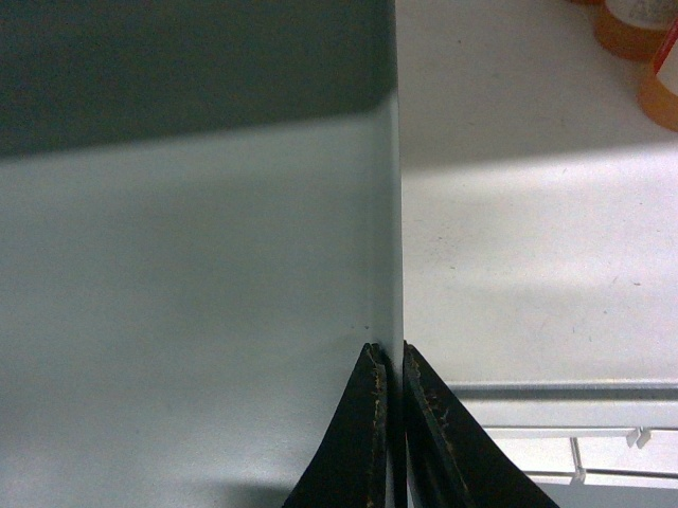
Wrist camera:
Is it the spot at pixel (548, 307) or the spot at pixel (299, 487) that's farther from the camera? Answer in a sentence. Seen from the camera, of the spot at pixel (548, 307) and the spot at pixel (299, 487) the further one is the spot at pixel (548, 307).
Determine whether the spot at pixel (574, 404) is positioned farther from the camera than the spot at pixel (341, 442). Yep.
For this image, is the camera closer to the spot at pixel (71, 440) or not, when compared with the spot at pixel (201, 146)? Yep.
Please verify whether the lens is less than 7 centimeters from the spot at pixel (211, 284). Nope.
What's the straight distance from the spot at pixel (211, 284) over to the spot at pixel (341, 442)? Answer in a sentence. distance from the spot at pixel (211, 284) to the spot at pixel (341, 442) is roughly 6.8 centimeters
